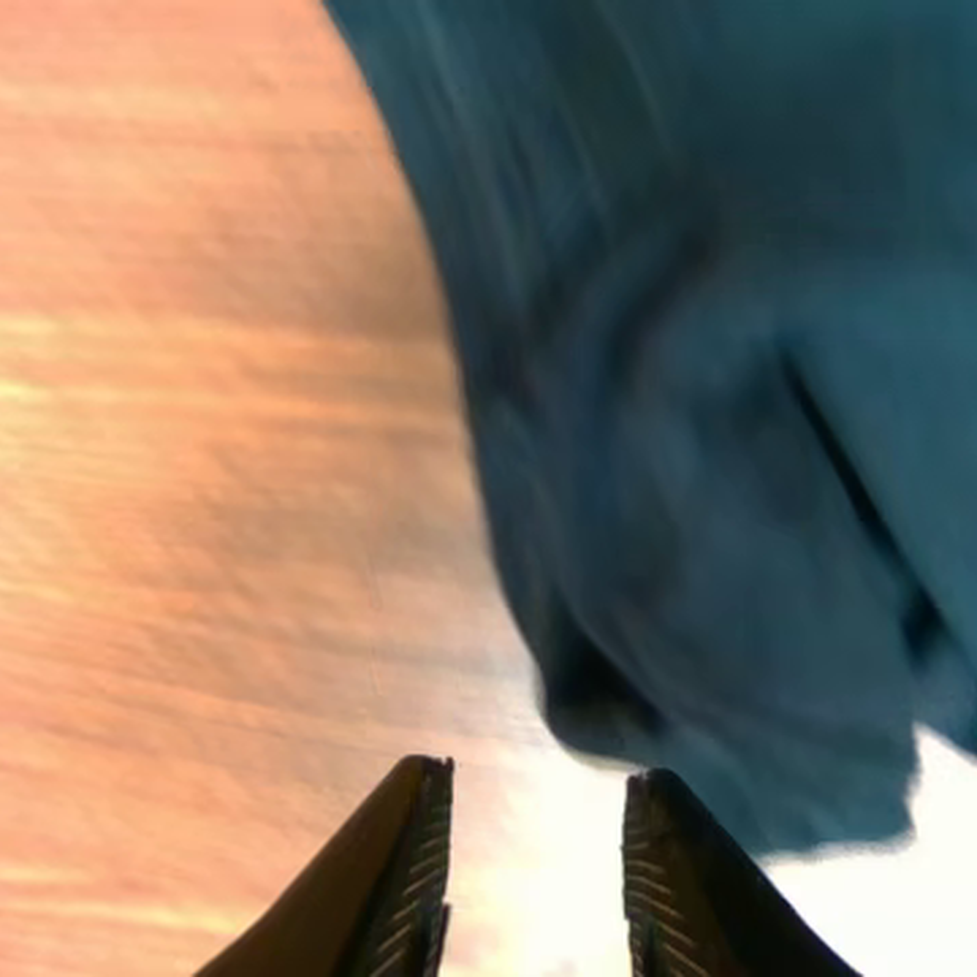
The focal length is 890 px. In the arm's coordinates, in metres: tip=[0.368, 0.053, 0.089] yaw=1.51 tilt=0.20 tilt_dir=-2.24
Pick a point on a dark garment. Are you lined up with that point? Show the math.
Dark garment: at (929, 270)
Where the gripper would land: (616, 503)
Offset right in the image ≈ 0.055 m
Offset up in the image ≈ 0.048 m
Image right, in the arm's axes = (cos(yaw), sin(yaw)) = (cos(1.51), sin(1.51)) = (0.061, 0.998)
Image up, in the arm's axes = (-sin(yaw), cos(yaw)) = (-0.998, 0.061)
Move = offset right × image right + offset up × image up = 0.055 × (0.061, 0.998) + 0.048 × (-0.998, 0.061) = (-0.045, 0.058) m
Goal = tip + move = (0.368, 0.053) + (-0.045, 0.058) = (0.323, 0.111) m
Length of the move = √((-0.045)² + 0.058²) = 0.073 m
Lined up (within 0.02 m)? 0.073 ≥ 0.02, so no
